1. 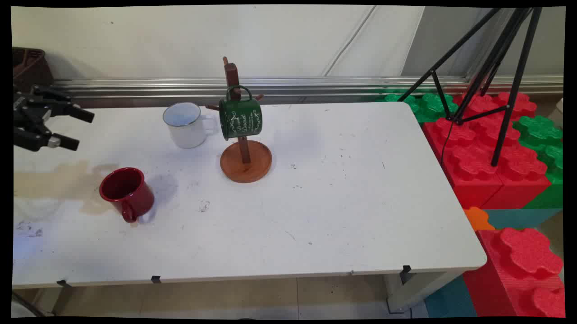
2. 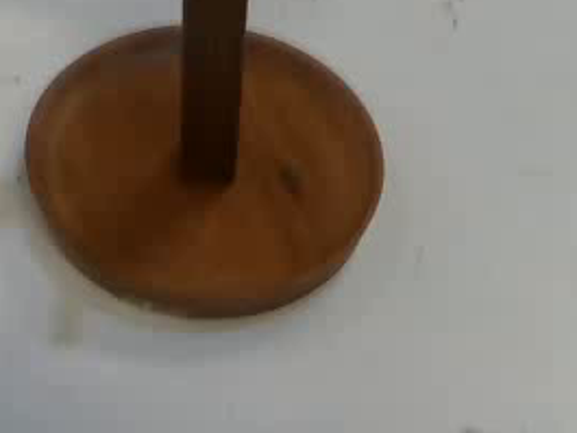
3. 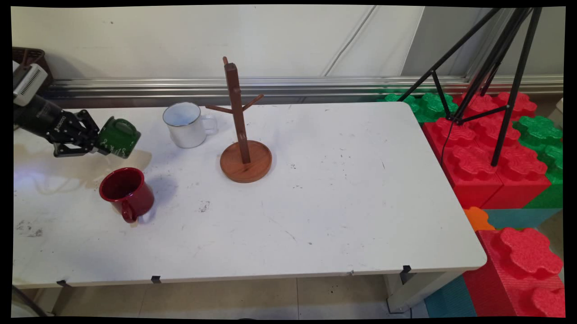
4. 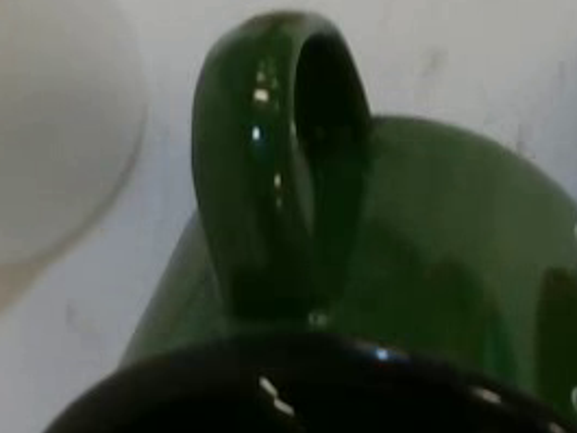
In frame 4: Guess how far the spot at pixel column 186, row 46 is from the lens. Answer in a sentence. I'd estimate 37.4 cm.
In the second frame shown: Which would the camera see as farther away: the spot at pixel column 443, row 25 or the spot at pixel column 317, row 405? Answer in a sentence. That's the spot at pixel column 443, row 25.
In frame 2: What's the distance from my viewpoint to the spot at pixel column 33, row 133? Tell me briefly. 56.1 cm.
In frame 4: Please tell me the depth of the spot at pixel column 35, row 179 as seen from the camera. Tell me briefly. About 32.3 cm from the camera.
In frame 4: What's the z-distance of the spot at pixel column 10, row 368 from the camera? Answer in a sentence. I'd say 35.1 cm.
